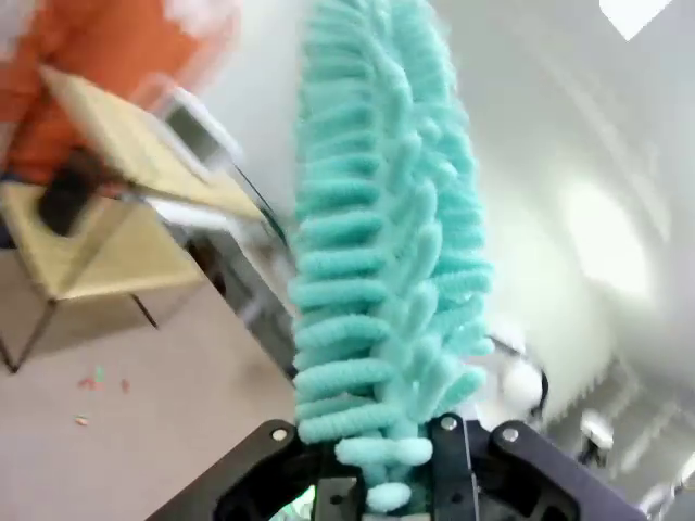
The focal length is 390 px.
Query: From the camera, how far is the blurred shelf at (108, 255)?
Result: The blurred shelf at (108, 255) has a depth from the camera of 51.5 cm.
Query: From the camera, how far is pixel (514, 29)?
Result: Pixel (514, 29) has a depth from the camera of 229.3 cm.
Query: From the camera, how far is the teal fluffy duster at (380, 240)?
Result: The teal fluffy duster at (380, 240) has a depth from the camera of 10.6 cm.
Query: From the camera, how far is pixel (87, 462)?
Result: Pixel (87, 462) has a depth from the camera of 41.6 cm.
Query: From the camera, how far is pixel (539, 64)?
Result: Pixel (539, 64) has a depth from the camera of 233.0 cm.
